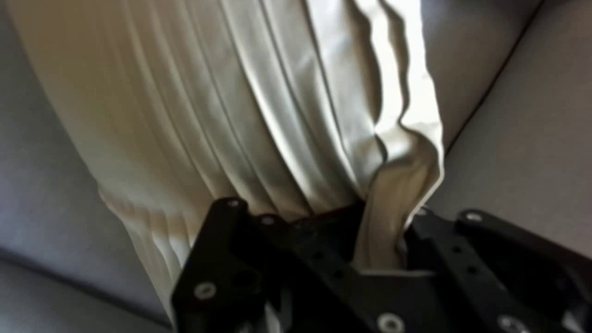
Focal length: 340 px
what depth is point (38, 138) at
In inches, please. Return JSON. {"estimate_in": 12.5}
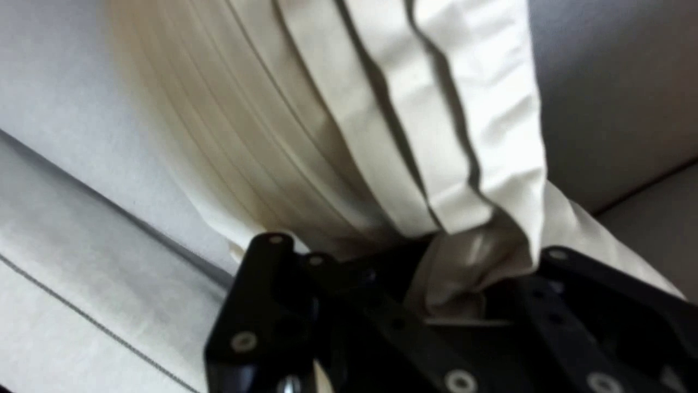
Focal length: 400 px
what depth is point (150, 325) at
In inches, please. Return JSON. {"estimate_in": 16.0}
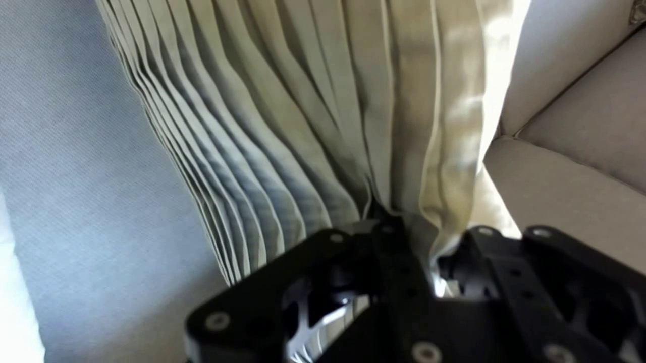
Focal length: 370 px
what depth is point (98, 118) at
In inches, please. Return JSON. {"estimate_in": 13.8}
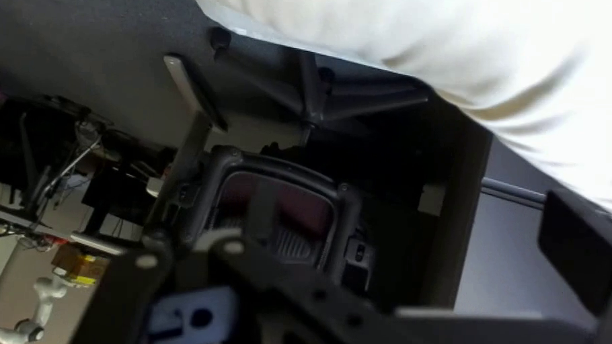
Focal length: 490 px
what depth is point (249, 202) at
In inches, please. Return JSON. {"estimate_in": 50.7}
